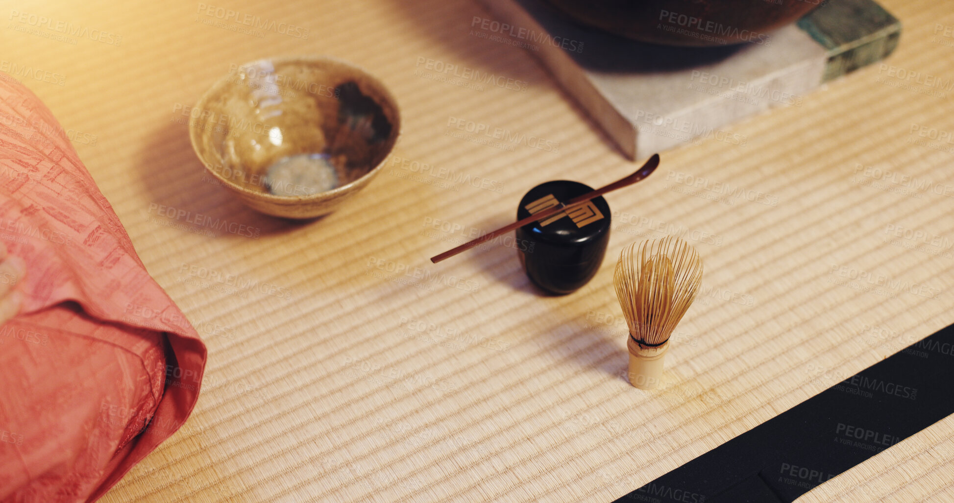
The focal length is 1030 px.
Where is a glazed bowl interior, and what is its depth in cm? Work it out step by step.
Pixel: (294, 131)
Endpoints: (191, 137), (399, 124)
Apparent size = √((399 - 191)² + (137 - 124)²) = 208 px
Actual size ≈ 14.4 cm
Distance from the camera = focal length × actual size / apparent size = 1030 × 14.4 / 208 = 71.3 cm
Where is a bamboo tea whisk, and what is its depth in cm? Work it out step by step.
Pixel: (654, 300)
Endpoints: (639, 387), (668, 236)
Apparent size = √((668 - 639)² + (387 - 236)²) = 154 px
Actual size ≈ 8.6 cm
Distance from the camera = focal length × actual size / apparent size = 1030 × 8.6 / 154 = 57.5 cm
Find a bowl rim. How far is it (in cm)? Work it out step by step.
Pixel: (315, 196)
Endpoints: (193, 146), (401, 123)
Apparent size = √((401 - 193)² + (146 - 123)²) = 209 px
Actual size ≈ 13.0 cm
Distance from the camera = focal length × actual size / apparent size = 1030 × 13.0 / 209 = 64.1 cm
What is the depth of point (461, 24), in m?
0.846
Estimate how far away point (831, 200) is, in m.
0.700
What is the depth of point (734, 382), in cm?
61.1
